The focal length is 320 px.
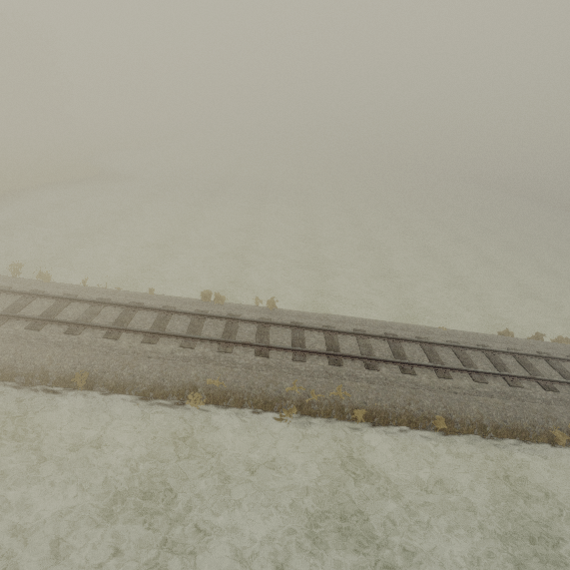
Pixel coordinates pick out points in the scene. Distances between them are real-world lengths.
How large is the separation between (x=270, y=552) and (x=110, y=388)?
6809 mm

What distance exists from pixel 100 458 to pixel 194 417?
2.84 metres

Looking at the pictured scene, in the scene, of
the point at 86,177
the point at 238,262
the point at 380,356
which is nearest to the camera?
the point at 380,356

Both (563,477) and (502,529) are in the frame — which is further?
(563,477)

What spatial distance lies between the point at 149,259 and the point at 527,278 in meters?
28.7

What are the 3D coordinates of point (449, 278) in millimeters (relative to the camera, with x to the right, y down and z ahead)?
(12282, -501, 24442)

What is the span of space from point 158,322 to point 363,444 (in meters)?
8.87

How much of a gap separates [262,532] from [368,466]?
12.8ft

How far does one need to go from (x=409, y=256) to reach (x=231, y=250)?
1497cm

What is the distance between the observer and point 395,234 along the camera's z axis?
31745 mm

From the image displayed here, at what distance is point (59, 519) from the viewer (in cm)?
757

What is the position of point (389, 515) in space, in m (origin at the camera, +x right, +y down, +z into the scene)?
(2.93, 6.49, 8.95)

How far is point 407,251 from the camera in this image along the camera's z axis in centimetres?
2827

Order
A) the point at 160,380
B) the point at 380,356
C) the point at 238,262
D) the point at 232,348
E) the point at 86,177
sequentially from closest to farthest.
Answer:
the point at 160,380 → the point at 232,348 → the point at 380,356 → the point at 238,262 → the point at 86,177

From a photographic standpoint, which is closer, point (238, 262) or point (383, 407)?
point (383, 407)

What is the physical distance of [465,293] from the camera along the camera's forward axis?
22.4 metres

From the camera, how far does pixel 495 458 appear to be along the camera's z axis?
36.5 ft

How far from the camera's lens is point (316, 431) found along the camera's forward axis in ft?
35.4

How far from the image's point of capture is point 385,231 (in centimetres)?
3209

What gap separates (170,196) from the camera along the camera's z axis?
31.2 metres

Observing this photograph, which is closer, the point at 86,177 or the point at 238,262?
the point at 238,262
